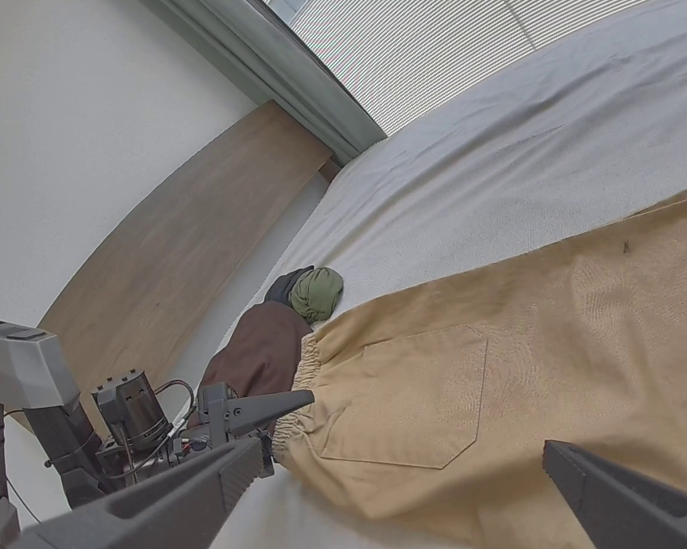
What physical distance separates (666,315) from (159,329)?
41.82 inches

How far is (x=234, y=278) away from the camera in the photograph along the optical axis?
42.03 inches

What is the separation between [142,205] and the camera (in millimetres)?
932

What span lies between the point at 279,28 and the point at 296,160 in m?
0.57

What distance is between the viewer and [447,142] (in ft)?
2.16

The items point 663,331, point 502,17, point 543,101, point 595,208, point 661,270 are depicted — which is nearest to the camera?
point 663,331

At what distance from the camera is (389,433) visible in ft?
0.69

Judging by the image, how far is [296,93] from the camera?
1.23 metres

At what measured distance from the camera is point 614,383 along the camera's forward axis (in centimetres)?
11.9

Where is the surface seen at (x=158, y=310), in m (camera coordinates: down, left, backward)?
(0.103, 0.563, -0.880)

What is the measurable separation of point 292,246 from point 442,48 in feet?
3.03

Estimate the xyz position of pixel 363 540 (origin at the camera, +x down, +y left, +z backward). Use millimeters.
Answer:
(213, -8, -198)

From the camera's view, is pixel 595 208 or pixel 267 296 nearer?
pixel 595 208

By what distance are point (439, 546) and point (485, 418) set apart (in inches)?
3.79

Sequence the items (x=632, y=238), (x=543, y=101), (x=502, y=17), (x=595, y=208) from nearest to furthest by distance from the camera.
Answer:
(x=632, y=238), (x=595, y=208), (x=543, y=101), (x=502, y=17)

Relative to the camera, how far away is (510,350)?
0.640 feet

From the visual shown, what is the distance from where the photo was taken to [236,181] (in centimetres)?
113.9

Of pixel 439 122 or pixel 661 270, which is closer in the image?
pixel 661 270

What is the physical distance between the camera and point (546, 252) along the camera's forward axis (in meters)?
0.21

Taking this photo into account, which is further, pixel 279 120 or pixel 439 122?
pixel 279 120

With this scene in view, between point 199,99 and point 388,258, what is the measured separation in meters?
1.23

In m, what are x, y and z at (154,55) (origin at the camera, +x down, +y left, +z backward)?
(-0.939, 0.855, -1.097)

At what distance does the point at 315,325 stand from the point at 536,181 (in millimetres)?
410
